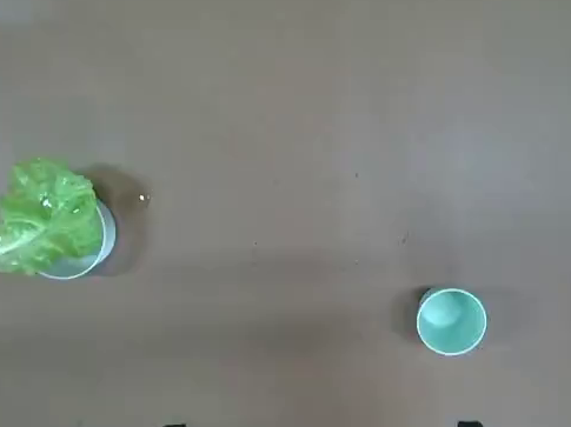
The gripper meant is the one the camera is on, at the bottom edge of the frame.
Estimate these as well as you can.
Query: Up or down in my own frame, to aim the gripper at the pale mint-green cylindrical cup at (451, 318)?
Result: Shift down.
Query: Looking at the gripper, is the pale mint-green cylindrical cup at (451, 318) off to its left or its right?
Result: Pretty sure it's right.
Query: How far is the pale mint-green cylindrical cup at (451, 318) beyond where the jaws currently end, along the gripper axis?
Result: The pale mint-green cylindrical cup at (451, 318): 41.0 centimeters.
